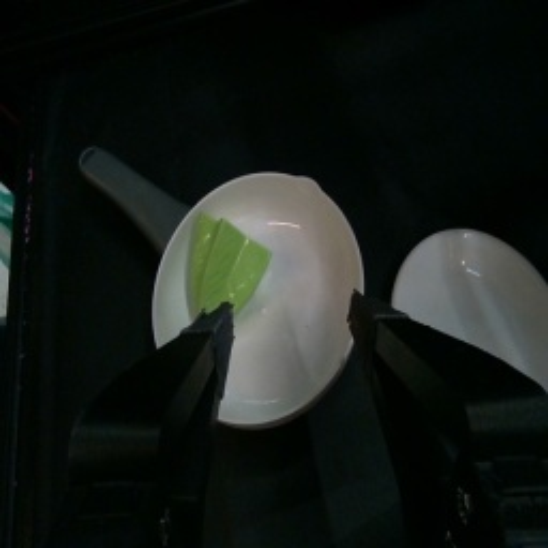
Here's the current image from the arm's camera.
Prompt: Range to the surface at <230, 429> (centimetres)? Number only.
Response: 20.0

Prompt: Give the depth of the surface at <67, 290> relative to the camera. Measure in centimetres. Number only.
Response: 24.7

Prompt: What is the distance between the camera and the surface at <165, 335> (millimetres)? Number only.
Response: 201

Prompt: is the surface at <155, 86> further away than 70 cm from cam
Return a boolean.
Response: False

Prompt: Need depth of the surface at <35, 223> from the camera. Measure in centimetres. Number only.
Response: 26.9

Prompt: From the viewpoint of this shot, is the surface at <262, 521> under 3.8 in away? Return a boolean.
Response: False

